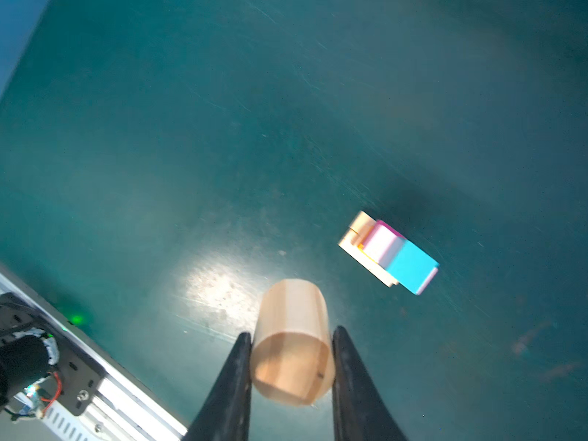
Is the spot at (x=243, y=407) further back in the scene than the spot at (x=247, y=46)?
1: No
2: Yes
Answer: 1
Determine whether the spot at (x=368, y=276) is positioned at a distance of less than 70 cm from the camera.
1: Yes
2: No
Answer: 1
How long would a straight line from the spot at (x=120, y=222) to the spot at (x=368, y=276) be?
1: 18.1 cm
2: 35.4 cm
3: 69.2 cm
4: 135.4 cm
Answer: 2
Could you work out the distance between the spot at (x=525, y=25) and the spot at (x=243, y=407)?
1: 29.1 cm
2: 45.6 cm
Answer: 2
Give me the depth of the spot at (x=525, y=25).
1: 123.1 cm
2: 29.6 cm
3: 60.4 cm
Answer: 2
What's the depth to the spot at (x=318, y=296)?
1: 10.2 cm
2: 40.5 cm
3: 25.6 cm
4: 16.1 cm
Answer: 1
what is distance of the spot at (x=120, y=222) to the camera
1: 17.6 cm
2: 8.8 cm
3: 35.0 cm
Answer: 3
